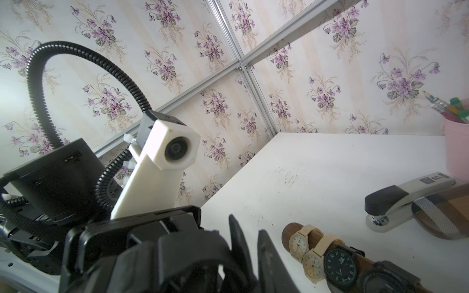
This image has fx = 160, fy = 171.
The in-plane displacement between the gripper axis and the black watch near (x=385, y=279) amounts to 0.16 meters to the right and 0.12 meters down.
The fingertips would come level with the black watch near (x=385, y=279) after a forward move of 0.04 meters.
